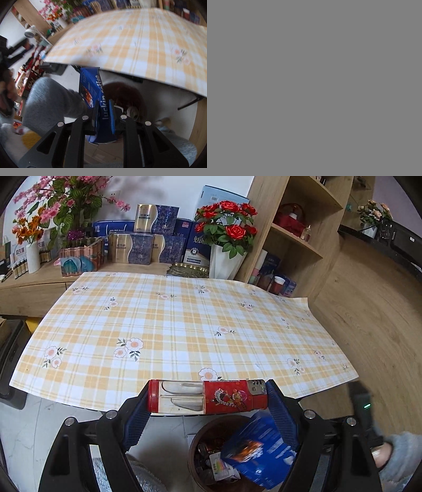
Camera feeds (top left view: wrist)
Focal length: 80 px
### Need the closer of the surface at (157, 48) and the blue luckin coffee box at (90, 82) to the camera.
The blue luckin coffee box at (90, 82)

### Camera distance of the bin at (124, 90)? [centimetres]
Around 37.5cm

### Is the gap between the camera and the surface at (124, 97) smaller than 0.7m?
Yes

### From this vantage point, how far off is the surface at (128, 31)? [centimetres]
Around 24.4cm

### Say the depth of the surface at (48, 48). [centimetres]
Around 95.5cm

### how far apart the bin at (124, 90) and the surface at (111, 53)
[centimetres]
Around 21.2cm

